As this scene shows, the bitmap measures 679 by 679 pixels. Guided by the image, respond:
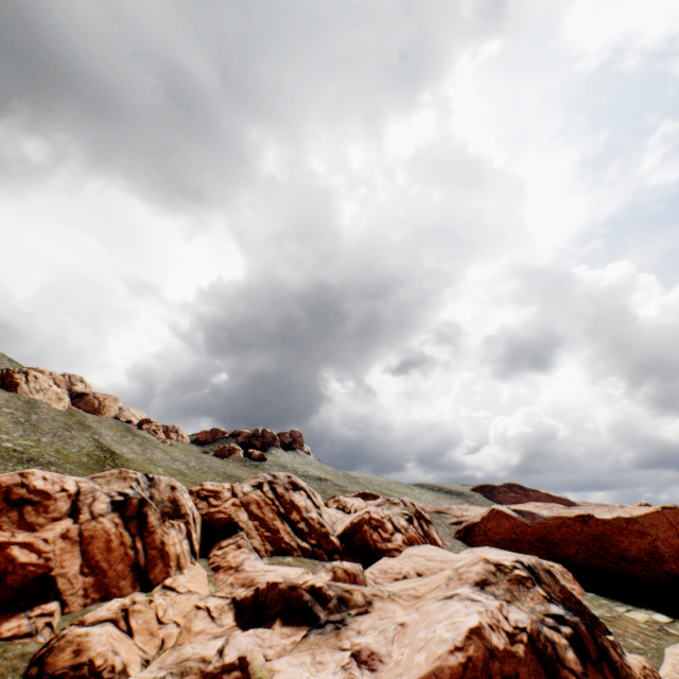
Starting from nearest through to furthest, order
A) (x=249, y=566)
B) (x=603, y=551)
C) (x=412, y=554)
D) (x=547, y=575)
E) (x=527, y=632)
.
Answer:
(x=527, y=632) < (x=547, y=575) < (x=249, y=566) < (x=412, y=554) < (x=603, y=551)

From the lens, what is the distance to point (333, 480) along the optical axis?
255ft

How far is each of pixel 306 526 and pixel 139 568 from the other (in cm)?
1654

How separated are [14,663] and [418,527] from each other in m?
35.5

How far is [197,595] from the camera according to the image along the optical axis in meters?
21.5

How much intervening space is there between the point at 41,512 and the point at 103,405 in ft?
215

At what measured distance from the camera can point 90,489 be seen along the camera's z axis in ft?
75.7

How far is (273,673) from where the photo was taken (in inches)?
585

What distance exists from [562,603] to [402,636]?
9.88 m

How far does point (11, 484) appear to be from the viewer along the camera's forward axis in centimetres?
2014

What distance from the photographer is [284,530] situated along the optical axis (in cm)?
3366

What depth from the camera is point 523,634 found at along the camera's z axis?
1481cm

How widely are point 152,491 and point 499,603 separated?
25338mm

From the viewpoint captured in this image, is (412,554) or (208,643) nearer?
(208,643)

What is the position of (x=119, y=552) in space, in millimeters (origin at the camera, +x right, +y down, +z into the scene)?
(-14012, 13540, 21609)

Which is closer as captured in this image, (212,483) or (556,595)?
(556,595)

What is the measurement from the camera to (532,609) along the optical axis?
55.3ft

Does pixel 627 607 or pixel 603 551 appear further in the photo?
pixel 603 551

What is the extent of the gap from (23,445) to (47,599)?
124 feet

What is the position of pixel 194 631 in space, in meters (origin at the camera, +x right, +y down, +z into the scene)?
(-7.82, 15.79, 18.34)

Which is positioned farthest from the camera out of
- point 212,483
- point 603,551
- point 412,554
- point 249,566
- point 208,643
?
point 603,551

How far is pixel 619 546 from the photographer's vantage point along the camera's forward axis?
41.8m

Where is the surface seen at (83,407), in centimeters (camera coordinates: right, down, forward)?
(-5556, 1484, 7362)
